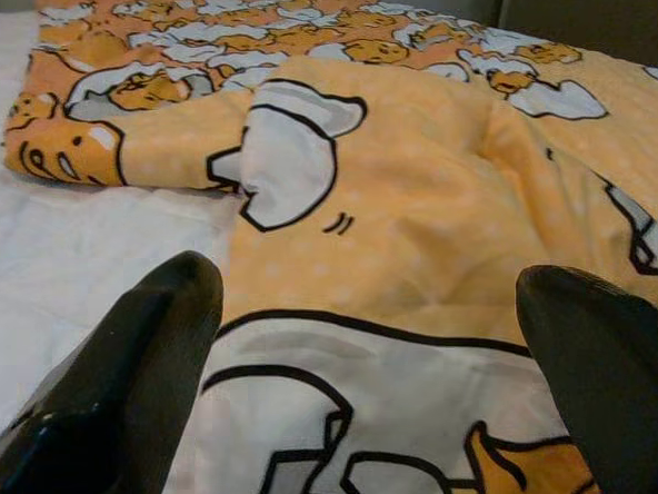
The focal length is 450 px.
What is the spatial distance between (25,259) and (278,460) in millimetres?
227

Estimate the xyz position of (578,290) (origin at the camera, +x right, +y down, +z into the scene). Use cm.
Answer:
(4.6, 0.8, 8.2)

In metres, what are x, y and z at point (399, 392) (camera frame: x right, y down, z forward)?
(0.039, 0.081, 0.251)

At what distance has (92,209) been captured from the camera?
0.356 meters

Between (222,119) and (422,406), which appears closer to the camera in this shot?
(422,406)

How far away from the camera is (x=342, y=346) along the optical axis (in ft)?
0.814

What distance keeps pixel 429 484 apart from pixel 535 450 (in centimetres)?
6.7

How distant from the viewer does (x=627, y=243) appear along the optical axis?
0.306 meters

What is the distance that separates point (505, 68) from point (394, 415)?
535 mm

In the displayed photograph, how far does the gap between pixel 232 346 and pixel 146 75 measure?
482 mm

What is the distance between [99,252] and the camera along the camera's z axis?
12.51 inches

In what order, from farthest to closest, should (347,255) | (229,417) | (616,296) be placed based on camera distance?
(347,255) → (229,417) → (616,296)

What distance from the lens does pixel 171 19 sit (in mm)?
870

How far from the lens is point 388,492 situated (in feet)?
0.832

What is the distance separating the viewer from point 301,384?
0.777ft

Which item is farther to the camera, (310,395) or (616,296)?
(310,395)

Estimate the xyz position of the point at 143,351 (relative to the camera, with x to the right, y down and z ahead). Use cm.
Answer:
(-2.6, 1.5, 6.5)

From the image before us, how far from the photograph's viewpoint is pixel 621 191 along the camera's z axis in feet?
1.089

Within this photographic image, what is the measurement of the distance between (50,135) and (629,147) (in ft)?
1.777

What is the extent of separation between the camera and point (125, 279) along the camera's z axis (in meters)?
0.297

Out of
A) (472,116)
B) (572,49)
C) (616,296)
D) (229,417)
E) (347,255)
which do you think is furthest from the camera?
(572,49)

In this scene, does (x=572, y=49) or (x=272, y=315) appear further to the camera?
(x=572, y=49)

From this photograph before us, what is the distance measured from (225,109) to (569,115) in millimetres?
367
